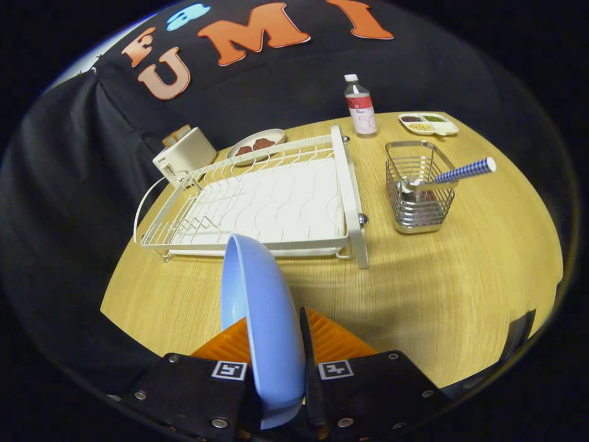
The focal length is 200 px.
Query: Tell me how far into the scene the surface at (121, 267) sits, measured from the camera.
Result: That's 42.7 cm.
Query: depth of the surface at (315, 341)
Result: The camera is 8.9 cm from the surface at (315, 341).
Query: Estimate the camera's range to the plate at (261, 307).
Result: That's 8.8 cm.
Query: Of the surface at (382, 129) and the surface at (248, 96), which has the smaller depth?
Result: That's the surface at (382, 129).
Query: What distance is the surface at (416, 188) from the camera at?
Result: Approximately 16.9 cm.
